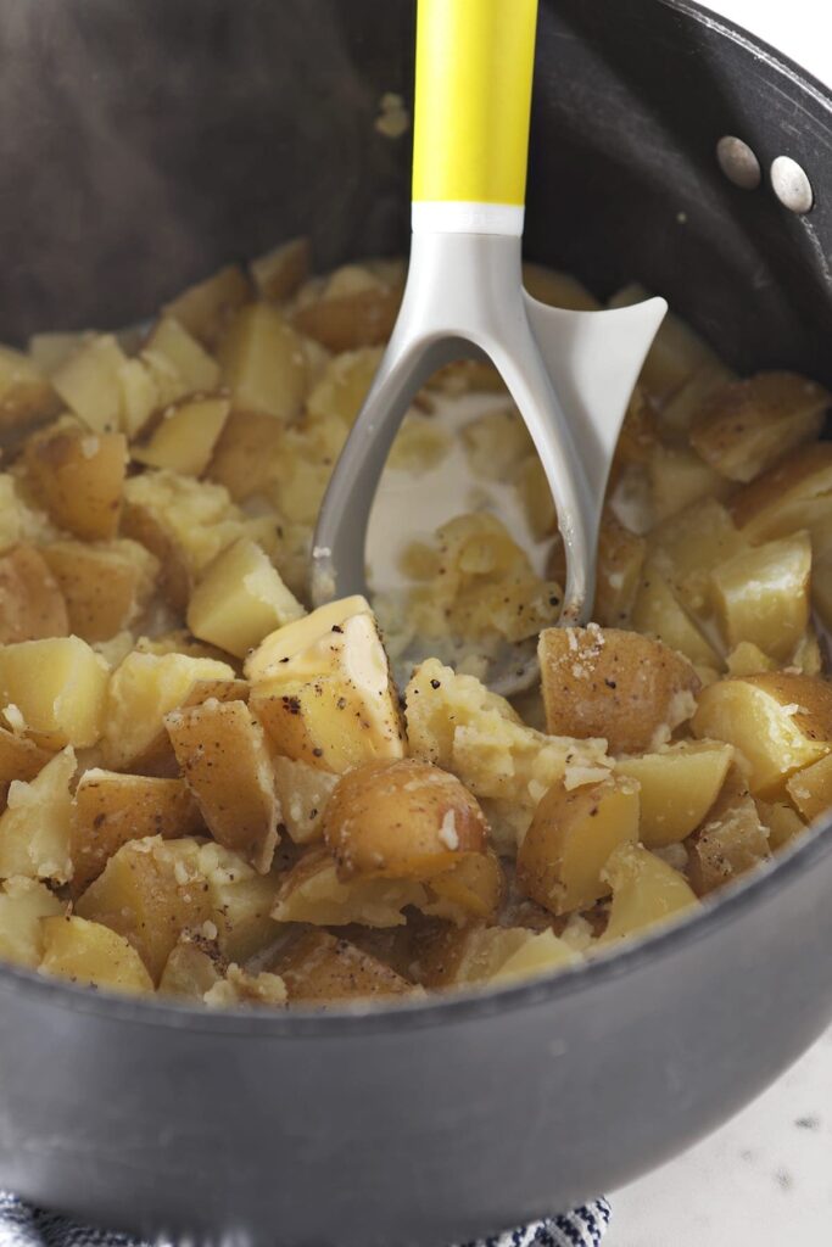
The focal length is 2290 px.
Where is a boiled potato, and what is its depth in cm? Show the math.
Location: (228, 776)
Opposite edges: (200, 706), (267, 870)
Size in pixels = √((267 - 200)² + (870 - 706)²) = 177 px
Real size ≈ 4.2 cm
Distance = focal length · real size / size in pixels = 2290 · 4.2 / 177 = 54.3 cm
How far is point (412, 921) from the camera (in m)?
0.539
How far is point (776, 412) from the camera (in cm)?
62.6
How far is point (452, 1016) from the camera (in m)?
0.405
